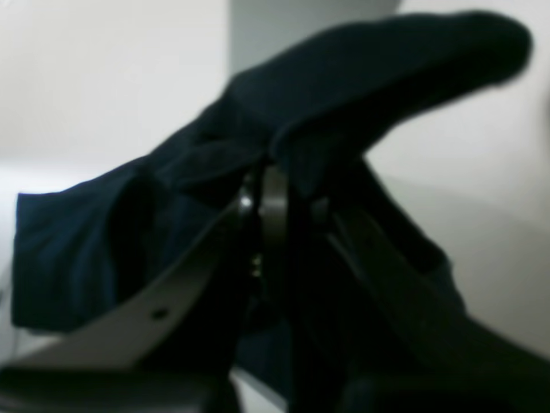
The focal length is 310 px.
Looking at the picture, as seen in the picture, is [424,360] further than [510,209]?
No

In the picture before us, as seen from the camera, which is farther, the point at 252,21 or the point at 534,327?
the point at 252,21

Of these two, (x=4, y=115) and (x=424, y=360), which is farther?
(x=4, y=115)

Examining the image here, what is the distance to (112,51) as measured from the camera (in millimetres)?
345

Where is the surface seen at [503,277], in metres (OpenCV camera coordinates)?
(0.118, 0.036, 0.156)

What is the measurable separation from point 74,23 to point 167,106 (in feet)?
0.73

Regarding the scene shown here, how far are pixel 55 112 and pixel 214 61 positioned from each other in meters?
0.25

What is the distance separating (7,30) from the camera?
0.50 metres

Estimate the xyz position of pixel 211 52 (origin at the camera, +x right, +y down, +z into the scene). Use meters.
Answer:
(-0.054, -0.132, 0.271)

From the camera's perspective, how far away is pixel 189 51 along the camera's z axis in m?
0.28

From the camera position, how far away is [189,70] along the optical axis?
28.3 centimetres

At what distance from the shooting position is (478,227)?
163 millimetres

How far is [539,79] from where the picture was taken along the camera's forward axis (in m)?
0.15

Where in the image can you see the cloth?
(322, 103)

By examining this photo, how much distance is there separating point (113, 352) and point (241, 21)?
0.896 ft

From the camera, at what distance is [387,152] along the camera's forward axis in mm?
190

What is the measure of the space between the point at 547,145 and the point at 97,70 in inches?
16.07

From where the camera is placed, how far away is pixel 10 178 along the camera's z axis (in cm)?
42.9
